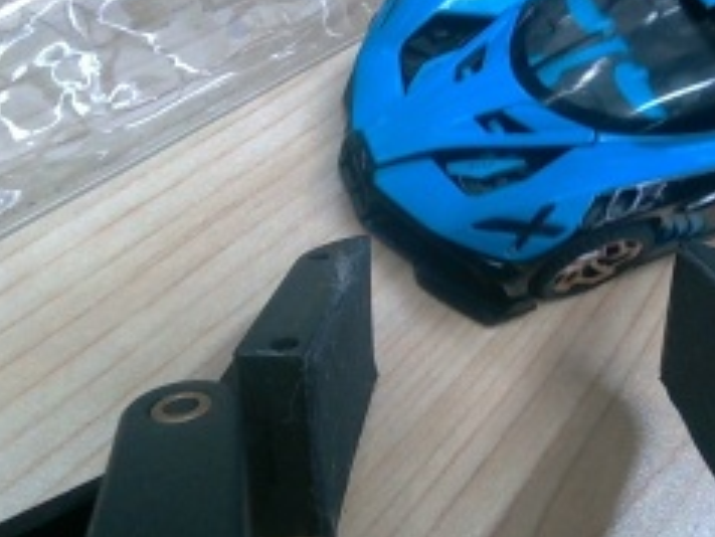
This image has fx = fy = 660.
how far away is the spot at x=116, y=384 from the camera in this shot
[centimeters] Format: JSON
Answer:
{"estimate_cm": 10.8}
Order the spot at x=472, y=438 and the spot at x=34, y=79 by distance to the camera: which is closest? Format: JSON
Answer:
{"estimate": "spot at x=472, y=438"}
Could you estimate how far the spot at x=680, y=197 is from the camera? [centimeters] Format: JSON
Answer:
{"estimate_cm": 10.1}
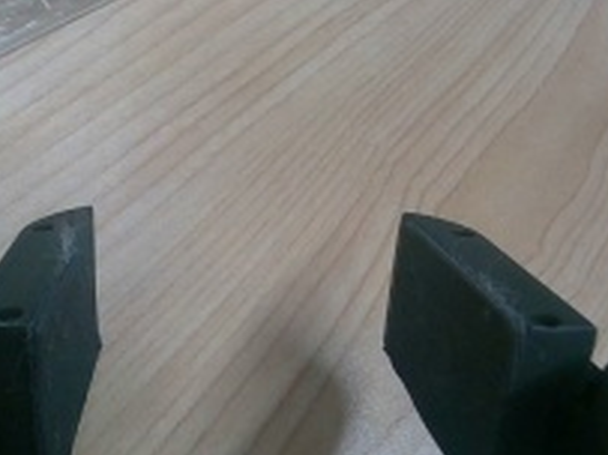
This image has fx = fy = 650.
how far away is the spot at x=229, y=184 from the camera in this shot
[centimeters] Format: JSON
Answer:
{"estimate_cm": 13.2}
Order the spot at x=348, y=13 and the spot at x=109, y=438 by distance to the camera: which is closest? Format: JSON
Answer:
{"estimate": "spot at x=109, y=438"}
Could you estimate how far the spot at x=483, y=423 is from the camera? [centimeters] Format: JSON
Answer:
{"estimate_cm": 7.8}
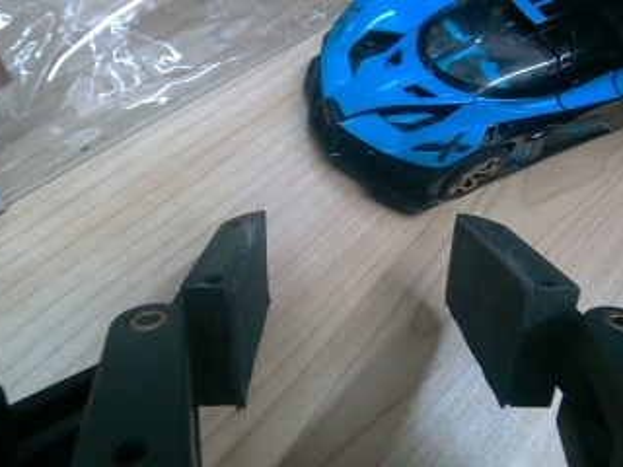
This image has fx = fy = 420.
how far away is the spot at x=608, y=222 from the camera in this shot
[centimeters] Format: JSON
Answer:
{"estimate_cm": 13.1}
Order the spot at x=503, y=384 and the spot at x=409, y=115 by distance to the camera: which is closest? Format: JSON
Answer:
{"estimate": "spot at x=503, y=384"}
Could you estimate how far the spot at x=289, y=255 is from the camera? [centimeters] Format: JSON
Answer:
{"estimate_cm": 11.6}
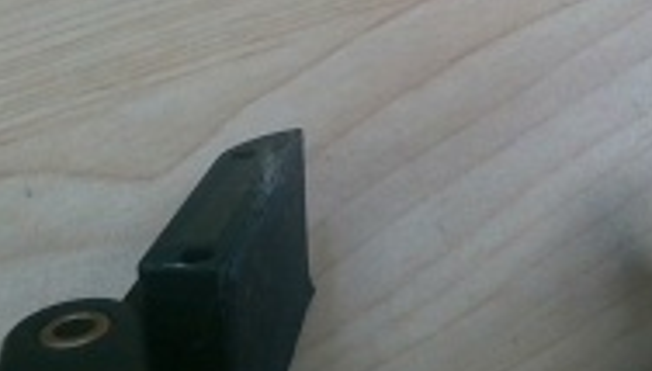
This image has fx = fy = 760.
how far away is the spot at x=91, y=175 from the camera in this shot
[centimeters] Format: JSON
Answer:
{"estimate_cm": 12.2}
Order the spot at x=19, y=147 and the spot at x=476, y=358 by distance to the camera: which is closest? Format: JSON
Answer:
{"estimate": "spot at x=476, y=358"}
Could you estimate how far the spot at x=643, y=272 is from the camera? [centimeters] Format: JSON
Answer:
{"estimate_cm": 10.6}
